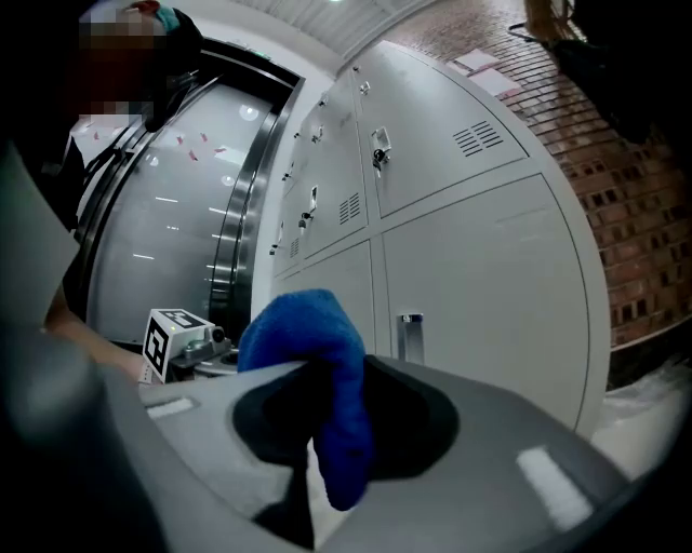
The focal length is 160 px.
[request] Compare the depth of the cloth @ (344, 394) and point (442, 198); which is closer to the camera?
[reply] The cloth @ (344, 394)
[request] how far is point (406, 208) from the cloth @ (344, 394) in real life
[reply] 271 millimeters
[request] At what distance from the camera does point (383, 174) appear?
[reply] 306 millimeters
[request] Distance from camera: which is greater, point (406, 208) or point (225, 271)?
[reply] Point (225, 271)
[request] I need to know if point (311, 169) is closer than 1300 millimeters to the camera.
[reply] Yes
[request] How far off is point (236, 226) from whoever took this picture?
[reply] 760 millimeters
